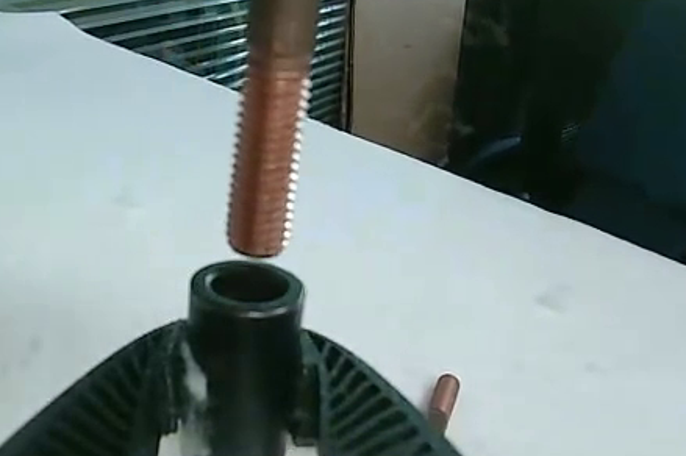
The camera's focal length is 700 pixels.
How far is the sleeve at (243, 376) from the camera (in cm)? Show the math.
True size ~ 2.0 cm
Edges: (183, 373), (300, 380)
Size in pixels = sqrt((300 - 183)**2 + (380 - 373)**2) = 117 px
Depth = focal length * true size / size in pixels = 700 * 2.0 / 117 = 12.0 cm
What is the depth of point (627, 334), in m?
0.350
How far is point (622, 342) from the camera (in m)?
0.345
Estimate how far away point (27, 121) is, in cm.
51.2
